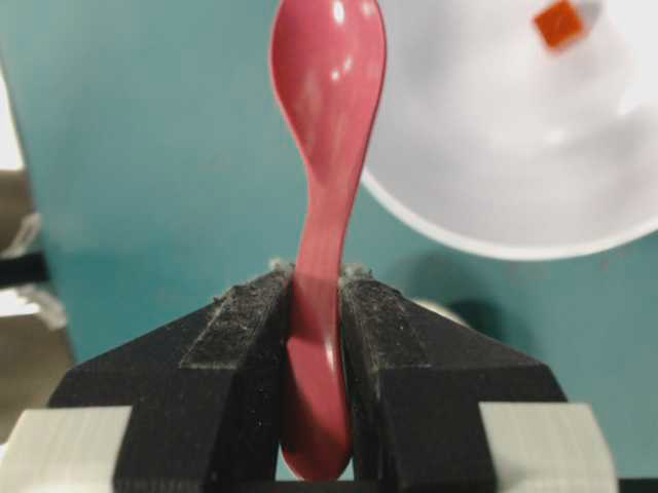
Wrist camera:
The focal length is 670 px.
Input: What's the camera's distance to the surface at (616,31)? (Unit: inches) Leave out the unit.
Output: 9.6
Input: Does the block or the surface at (61,54) sit farther from the camera? If something is missing from the image, reply n/a.
Output: surface at (61,54)
